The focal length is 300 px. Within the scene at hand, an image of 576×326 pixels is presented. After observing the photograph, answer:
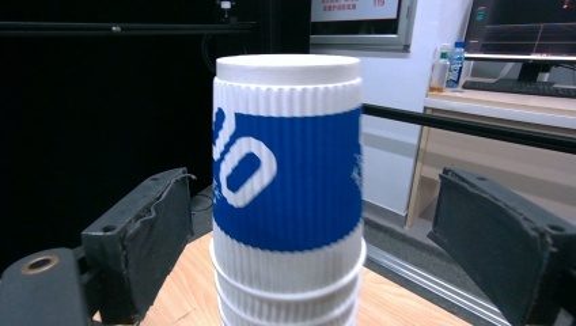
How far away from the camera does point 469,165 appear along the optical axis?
52.04 inches

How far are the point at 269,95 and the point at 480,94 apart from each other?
4.920ft

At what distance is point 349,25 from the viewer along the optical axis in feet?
4.960

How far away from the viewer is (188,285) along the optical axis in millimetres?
507

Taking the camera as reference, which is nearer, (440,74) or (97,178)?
(97,178)

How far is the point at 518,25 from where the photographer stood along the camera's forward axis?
1366mm

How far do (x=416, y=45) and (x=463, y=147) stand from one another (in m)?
0.500

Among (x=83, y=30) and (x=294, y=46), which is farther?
(x=294, y=46)

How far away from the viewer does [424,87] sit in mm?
1304

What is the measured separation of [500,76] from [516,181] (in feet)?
2.697

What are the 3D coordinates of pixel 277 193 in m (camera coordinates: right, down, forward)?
(-0.004, 0.011, 0.108)

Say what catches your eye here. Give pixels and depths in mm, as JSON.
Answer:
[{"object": "top cup", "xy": [288, 177], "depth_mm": 107}]

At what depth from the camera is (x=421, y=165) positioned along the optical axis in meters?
1.467

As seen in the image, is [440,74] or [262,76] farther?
[440,74]

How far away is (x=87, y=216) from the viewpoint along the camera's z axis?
1.139 meters

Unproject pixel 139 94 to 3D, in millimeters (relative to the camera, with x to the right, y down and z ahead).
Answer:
(-574, -265, 1138)

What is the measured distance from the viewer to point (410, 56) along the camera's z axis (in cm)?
130.7

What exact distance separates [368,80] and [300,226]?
4.879 feet
